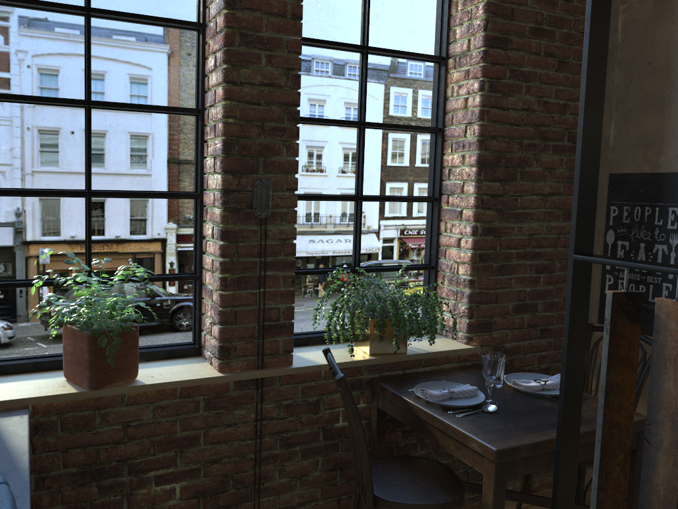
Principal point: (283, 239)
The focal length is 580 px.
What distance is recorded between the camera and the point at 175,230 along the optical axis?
2420 mm

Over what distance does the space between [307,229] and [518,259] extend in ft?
3.43

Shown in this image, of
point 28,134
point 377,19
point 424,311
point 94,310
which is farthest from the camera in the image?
point 377,19

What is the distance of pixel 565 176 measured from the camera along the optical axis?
9.47 feet

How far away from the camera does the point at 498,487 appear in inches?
73.6

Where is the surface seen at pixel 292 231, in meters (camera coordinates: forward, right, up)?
(2.31, 0.03, 0.03)

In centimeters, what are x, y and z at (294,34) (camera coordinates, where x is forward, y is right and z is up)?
(224, 4, 79)

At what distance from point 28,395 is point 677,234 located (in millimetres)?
2769

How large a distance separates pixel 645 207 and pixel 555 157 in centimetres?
47

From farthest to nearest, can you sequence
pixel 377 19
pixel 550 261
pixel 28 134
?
pixel 550 261 > pixel 377 19 > pixel 28 134

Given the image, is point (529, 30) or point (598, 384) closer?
point (529, 30)

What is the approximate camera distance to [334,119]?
2.63 m

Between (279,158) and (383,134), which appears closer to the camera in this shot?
(279,158)

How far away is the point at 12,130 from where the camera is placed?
2.14 metres

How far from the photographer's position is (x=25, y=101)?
2120 mm

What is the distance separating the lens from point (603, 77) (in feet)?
3.46

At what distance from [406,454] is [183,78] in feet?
6.31

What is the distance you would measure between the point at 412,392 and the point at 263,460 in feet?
2.17

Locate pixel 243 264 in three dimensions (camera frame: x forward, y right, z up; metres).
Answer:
(2.24, -0.15, -0.09)

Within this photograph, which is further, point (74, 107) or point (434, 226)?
point (434, 226)

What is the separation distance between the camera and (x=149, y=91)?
7.63 feet

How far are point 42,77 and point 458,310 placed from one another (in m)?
2.07

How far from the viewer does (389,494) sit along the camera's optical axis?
2.10 meters
